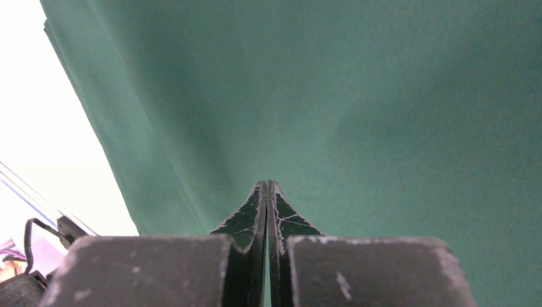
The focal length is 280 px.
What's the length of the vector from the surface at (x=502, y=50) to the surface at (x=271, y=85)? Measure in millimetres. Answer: approximately 131 millimetres
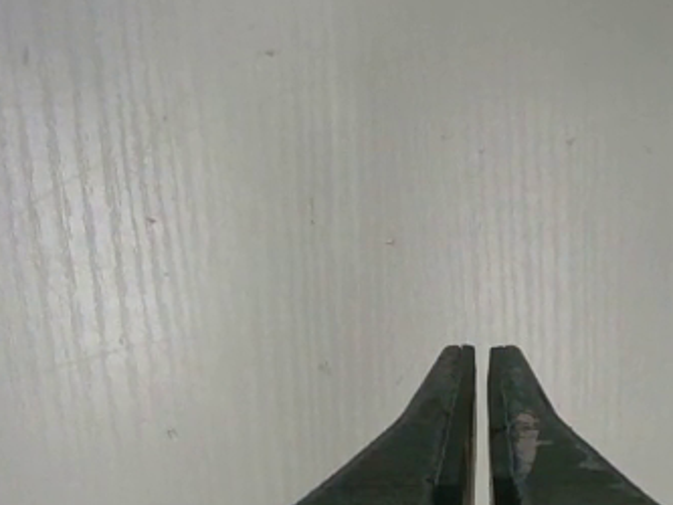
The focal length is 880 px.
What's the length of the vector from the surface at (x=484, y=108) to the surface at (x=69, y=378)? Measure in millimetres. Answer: approximately 125 millimetres
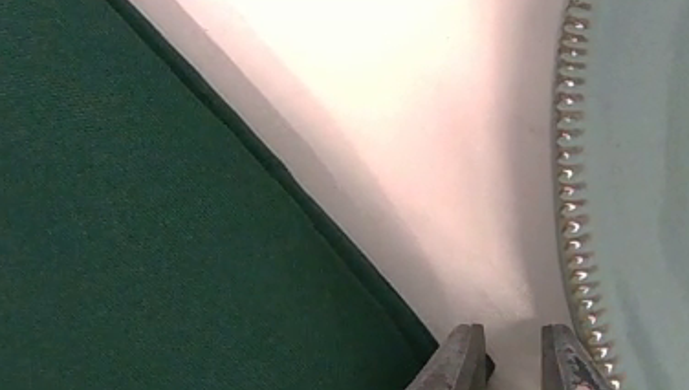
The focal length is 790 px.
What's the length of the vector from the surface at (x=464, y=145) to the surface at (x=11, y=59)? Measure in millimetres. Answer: approximately 78 millimetres
